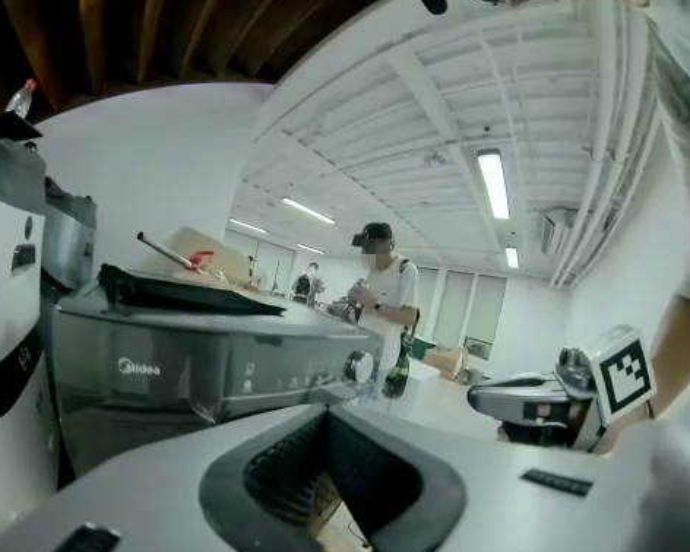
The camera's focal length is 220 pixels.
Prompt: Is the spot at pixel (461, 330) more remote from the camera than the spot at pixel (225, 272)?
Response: yep

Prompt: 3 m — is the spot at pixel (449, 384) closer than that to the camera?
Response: nope

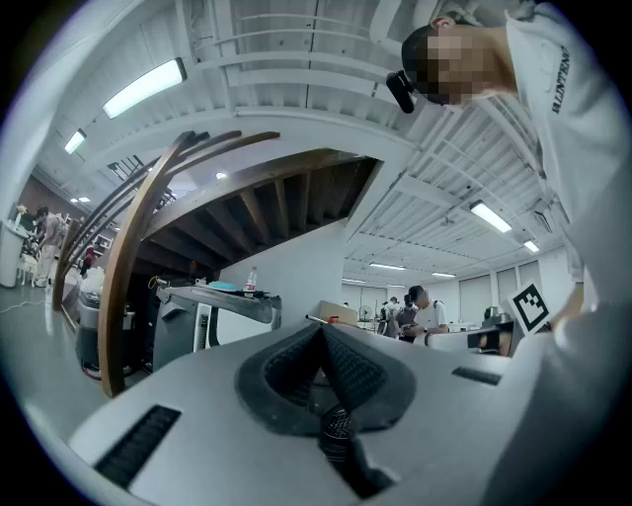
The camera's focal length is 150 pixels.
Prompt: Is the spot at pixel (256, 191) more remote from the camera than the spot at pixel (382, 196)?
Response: nope

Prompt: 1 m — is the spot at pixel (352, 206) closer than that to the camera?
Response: nope

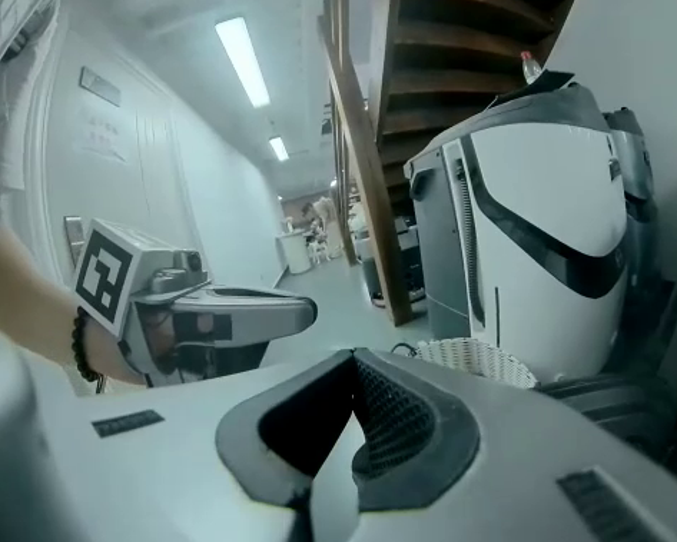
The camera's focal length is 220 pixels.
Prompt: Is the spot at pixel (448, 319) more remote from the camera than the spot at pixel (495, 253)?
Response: yep

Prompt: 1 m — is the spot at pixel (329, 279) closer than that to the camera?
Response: nope

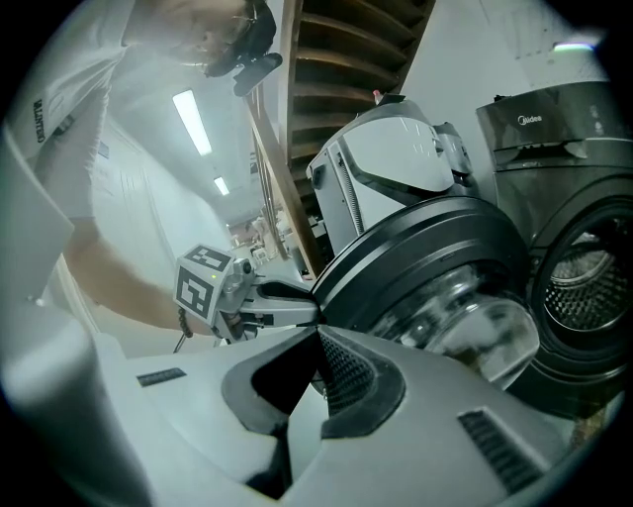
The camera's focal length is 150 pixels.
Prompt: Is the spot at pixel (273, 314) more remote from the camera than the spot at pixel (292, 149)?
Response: nope

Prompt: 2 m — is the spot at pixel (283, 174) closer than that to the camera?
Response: yep

